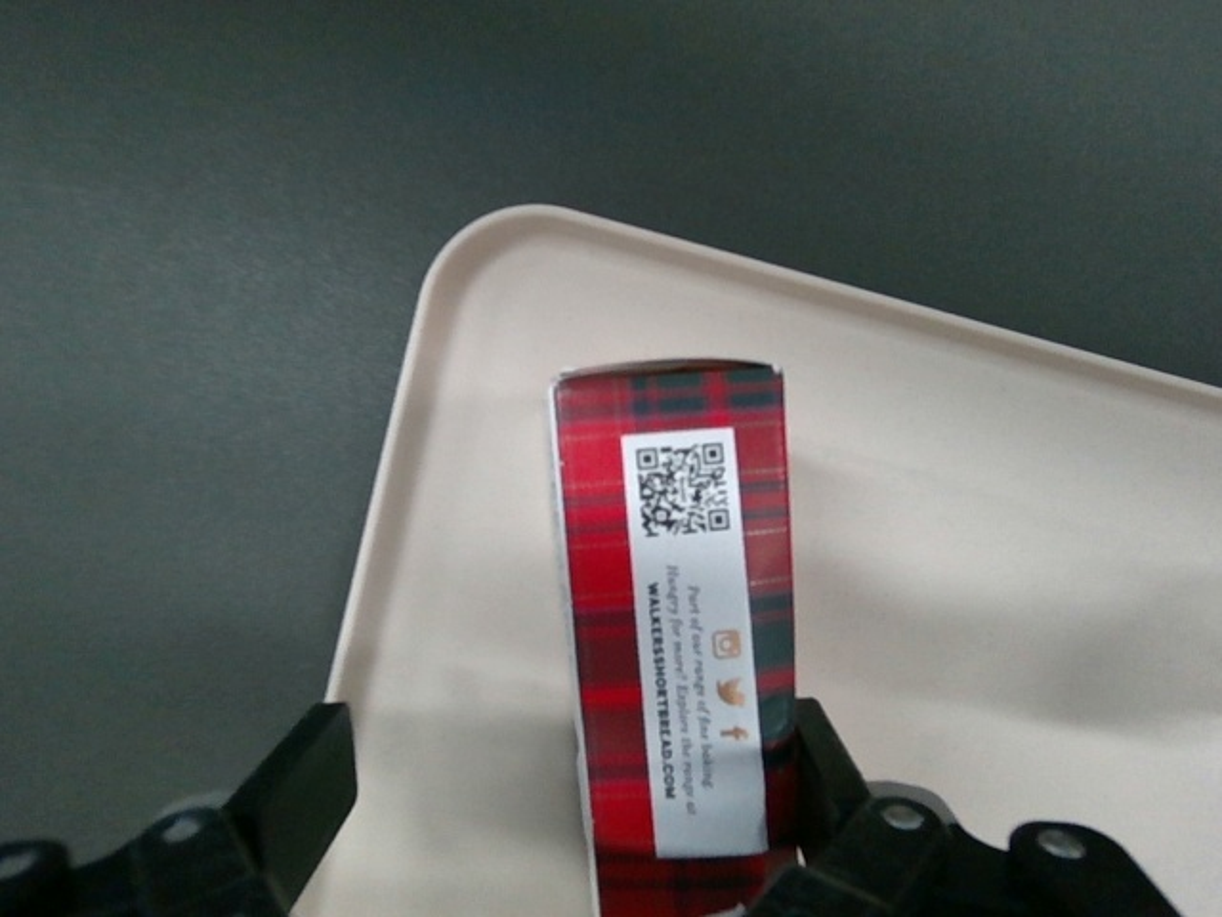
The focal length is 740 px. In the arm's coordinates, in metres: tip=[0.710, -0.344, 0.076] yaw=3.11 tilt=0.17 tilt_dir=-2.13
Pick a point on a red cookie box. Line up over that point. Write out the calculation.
Red cookie box: pixel (673, 631)
Going straight down, the gripper lands at: (561, 705)
Error right in the image ≈ 0.019 m
Error up in the image ≈ 0.025 m
Image right, in the arm's axes = (cos(yaw), sin(yaw)) = (cos(3.11), sin(3.11)) = (-1.000, 0.032)
Image up, in the arm's axes = (-sin(yaw), cos(yaw)) = (-0.032, -1.000)
Move = error right · image right + error up · image up = 0.019 · (-1.000, 0.032) + 0.025 · (-0.032, -1.000) = (-0.020, -0.024) m
Target = tip + move = (0.710, -0.344) + (-0.020, -0.024) = (0.690, -0.368) m
Distance to move = √((-0.020)² + (-0.024)²) = 0.031 m
Lined up before the move (within 0.02 m)? 0.031 ≥ 0.02, so no
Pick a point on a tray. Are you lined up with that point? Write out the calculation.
Tray: pixel (953, 574)
Going straight down, the gripper lands at: (561, 705)
Error right in the image ≈ 0.129 m
Error up in the image ≈ 0.014 m
Image right, in the arm's axes = (cos(yaw), sin(yaw)) = (cos(3.11), sin(3.11)) = (-1.000, 0.032)
Image up, in the arm's axes = (-sin(yaw), cos(yaw)) = (-0.032, -1.000)
Move = error right · image right + error up · image up = 0.129 · (-1.000, 0.032) + 0.014 · (-0.032, -1.000) = (-0.129, -0.010) m
Target = tip + move = (0.710, -0.344) + (-0.129, -0.010) = (0.581, -0.354) m
Distance to move = √((-0.129)² + (-0.010)²) = 0.129 m
Lined up (within 0.02 m)? 0.129 ≥ 0.02, so no
